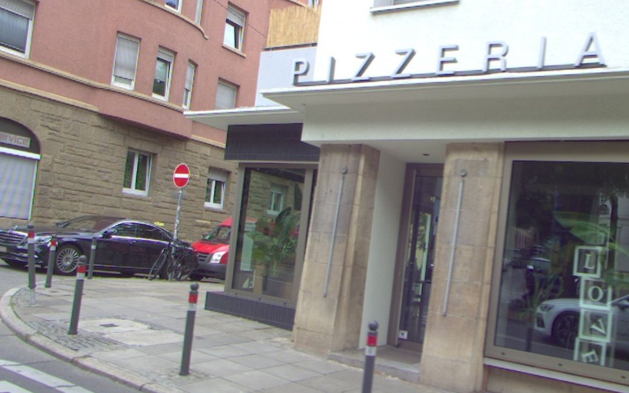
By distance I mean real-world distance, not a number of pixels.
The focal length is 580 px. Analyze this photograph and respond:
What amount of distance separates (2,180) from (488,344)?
708 inches

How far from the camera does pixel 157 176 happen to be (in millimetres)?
23755

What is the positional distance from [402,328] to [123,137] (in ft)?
56.2

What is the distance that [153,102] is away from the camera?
74.1 ft

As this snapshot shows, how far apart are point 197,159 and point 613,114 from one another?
838 inches

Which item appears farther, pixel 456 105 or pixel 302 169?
pixel 302 169

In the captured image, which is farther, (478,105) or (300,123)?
(300,123)

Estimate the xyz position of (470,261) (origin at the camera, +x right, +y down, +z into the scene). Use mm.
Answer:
(1679, 673, 6067)

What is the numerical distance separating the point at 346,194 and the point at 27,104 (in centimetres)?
1602

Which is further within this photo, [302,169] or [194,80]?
[194,80]

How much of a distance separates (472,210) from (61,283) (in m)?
8.66

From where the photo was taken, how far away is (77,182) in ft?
69.7

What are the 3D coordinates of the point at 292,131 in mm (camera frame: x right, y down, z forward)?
(-306, -930, 8922)

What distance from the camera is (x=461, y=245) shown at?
616cm

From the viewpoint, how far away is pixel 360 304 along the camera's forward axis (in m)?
7.26

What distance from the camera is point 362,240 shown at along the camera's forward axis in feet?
23.8

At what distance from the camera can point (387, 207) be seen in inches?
302

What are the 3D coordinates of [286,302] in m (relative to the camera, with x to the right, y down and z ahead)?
(-0.40, 1.53, 8.73)

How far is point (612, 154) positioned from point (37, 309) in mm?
7582

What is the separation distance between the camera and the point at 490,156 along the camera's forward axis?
20.2ft

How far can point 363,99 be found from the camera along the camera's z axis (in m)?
6.96

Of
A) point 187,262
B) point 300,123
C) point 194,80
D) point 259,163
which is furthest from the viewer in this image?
point 194,80

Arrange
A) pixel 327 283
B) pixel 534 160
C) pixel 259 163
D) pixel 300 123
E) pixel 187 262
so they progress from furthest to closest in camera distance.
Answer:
pixel 187 262 > pixel 259 163 > pixel 300 123 > pixel 327 283 > pixel 534 160
